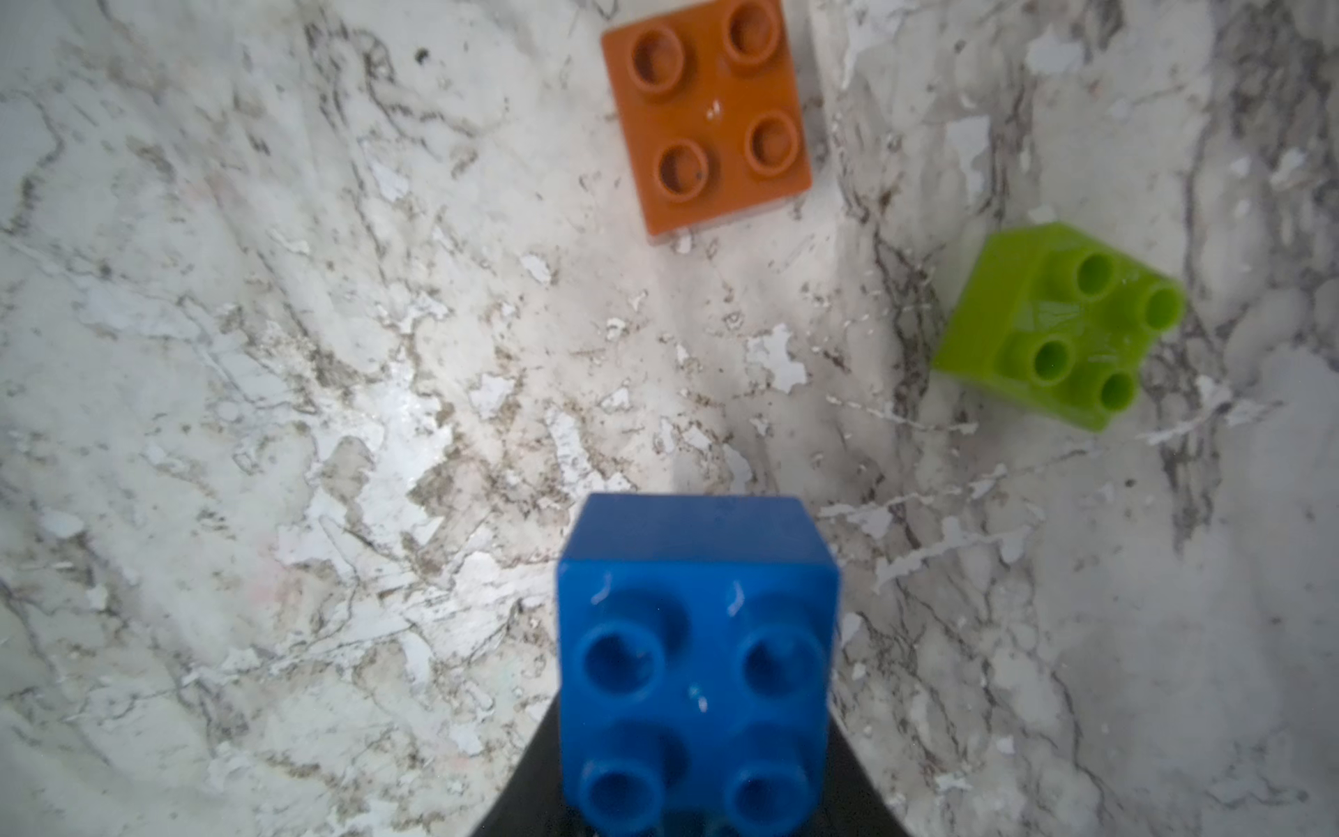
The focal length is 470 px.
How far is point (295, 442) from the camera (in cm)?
11.0
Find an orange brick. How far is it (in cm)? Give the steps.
Position in the image: (706, 116)
Opposite edges: (622, 133), (797, 91)
Size in the image = sqrt((797 - 622)**2 + (133 - 91)**2) = 180 px
True size ~ 3.1 cm
Distance from the camera = focal length * true size / size in the image = 470 * 3.1 / 180 = 8.1 cm
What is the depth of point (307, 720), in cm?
12.6
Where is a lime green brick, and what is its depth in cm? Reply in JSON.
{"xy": [1058, 326], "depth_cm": 9.5}
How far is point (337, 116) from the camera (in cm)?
9.6
